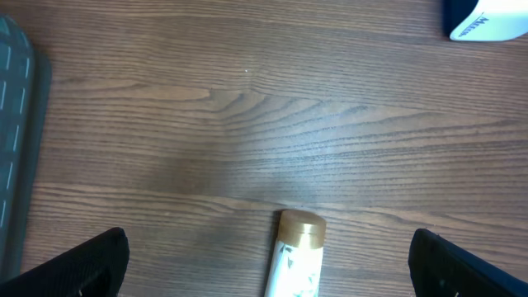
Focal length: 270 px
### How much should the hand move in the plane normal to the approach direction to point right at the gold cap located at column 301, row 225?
Right by 3.6 cm / down by 10.9 cm

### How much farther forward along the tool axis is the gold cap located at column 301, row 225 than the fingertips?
13.0 cm

